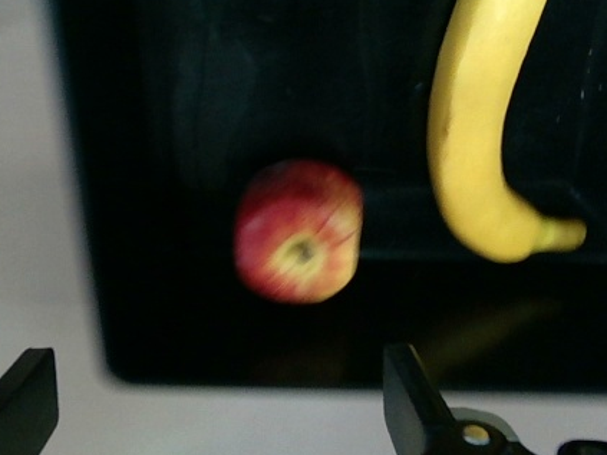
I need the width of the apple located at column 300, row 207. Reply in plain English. For the apple located at column 300, row 207, the width is 0.063 meters.
